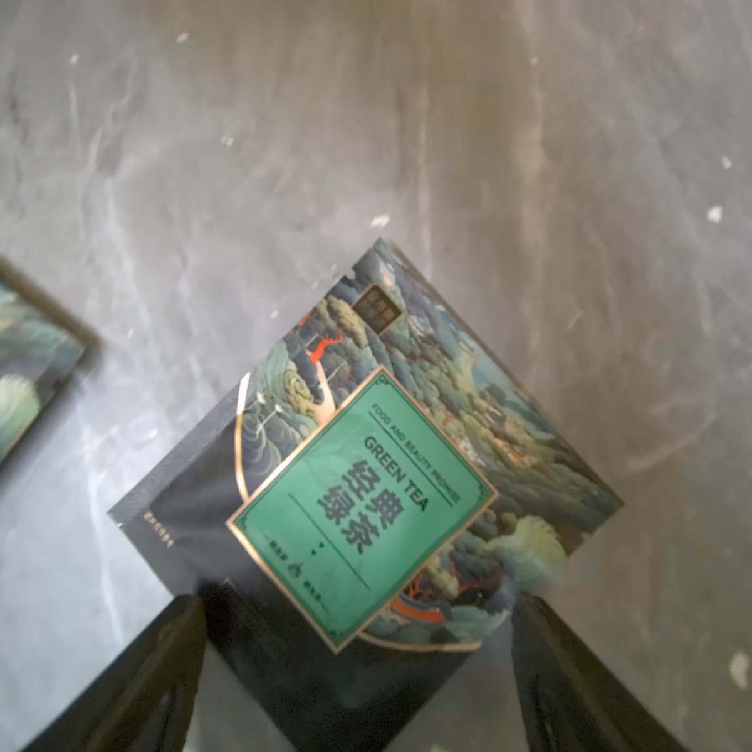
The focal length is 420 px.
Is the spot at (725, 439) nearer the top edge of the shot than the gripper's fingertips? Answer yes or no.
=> yes
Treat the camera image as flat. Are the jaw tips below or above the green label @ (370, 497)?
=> below
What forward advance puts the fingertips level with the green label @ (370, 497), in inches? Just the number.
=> 0.7
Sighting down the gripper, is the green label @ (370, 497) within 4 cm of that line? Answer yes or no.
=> yes
